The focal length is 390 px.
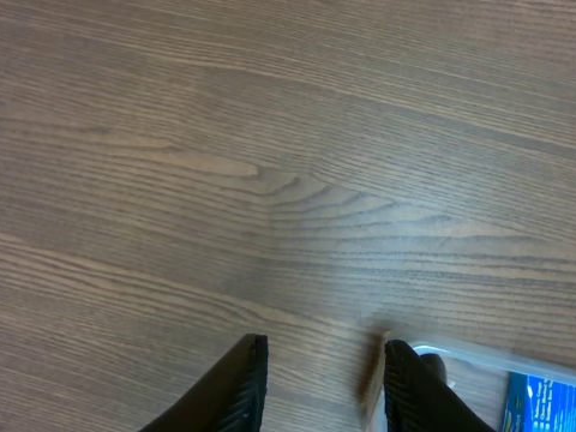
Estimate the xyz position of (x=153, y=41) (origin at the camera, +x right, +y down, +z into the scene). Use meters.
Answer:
(-0.129, -0.169, 0.388)

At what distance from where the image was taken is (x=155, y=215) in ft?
1.23

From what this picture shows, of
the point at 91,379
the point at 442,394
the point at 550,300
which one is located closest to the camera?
the point at 442,394

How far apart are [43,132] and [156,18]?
0.501 ft

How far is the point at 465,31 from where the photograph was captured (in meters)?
0.37

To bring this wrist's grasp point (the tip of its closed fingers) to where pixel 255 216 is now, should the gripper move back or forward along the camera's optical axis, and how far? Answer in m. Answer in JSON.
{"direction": "forward", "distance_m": 0.273}

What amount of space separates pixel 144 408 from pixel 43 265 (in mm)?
160

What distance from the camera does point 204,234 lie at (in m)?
0.37

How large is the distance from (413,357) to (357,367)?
0.30 meters

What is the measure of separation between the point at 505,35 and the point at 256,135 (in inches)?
10.43

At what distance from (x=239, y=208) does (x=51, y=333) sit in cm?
20.5

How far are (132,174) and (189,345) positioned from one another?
166 mm

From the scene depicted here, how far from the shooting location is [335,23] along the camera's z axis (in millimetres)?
377

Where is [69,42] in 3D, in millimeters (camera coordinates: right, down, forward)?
(-210, -167, 394)

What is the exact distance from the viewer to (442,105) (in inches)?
14.32

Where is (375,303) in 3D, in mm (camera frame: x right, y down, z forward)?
(81, 80, 354)

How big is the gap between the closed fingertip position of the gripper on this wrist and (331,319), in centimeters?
27.0

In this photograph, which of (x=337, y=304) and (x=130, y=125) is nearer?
(x=337, y=304)

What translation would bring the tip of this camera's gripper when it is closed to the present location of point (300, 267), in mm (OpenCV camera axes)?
(4, 13, 267)

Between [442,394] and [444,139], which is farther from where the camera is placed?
[444,139]

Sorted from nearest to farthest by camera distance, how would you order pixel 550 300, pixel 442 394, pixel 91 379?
pixel 442 394 → pixel 550 300 → pixel 91 379

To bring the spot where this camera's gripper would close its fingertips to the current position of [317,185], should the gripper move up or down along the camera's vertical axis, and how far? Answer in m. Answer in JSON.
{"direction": "up", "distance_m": 0.063}

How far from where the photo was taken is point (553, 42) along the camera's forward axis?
360 millimetres

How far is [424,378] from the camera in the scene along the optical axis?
0.07 m

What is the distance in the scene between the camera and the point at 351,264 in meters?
0.36

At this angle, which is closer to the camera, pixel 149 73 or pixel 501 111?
pixel 501 111

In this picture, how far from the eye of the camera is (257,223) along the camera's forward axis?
1.206ft
